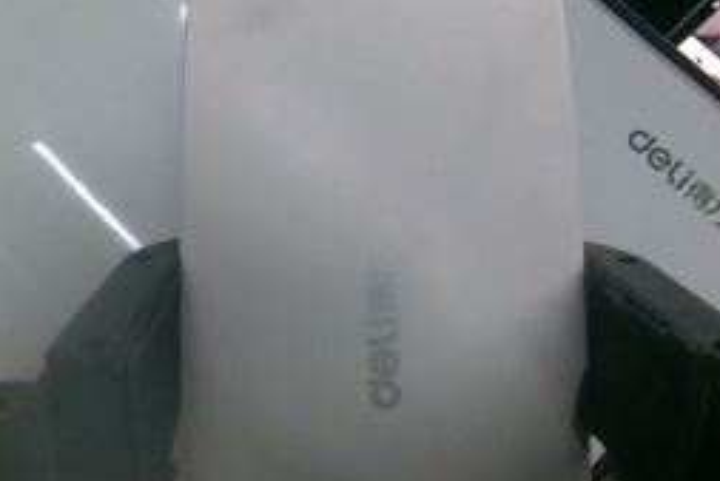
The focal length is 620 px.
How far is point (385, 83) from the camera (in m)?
0.092
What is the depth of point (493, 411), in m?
0.086
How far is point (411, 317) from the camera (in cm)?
8.7
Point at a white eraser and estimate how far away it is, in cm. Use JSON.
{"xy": [382, 445], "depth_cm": 8.5}
